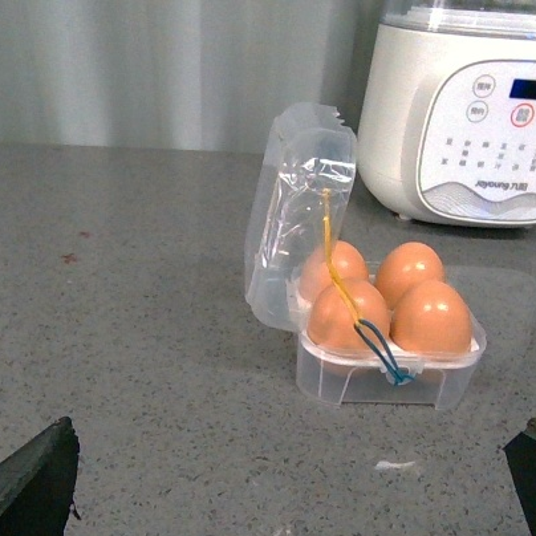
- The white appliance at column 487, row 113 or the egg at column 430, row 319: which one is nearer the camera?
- That would be the egg.
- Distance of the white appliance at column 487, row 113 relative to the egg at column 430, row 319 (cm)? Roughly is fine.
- My estimate is 25 centimeters.
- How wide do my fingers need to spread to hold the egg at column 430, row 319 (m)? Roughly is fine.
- Approximately 0.04 meters.
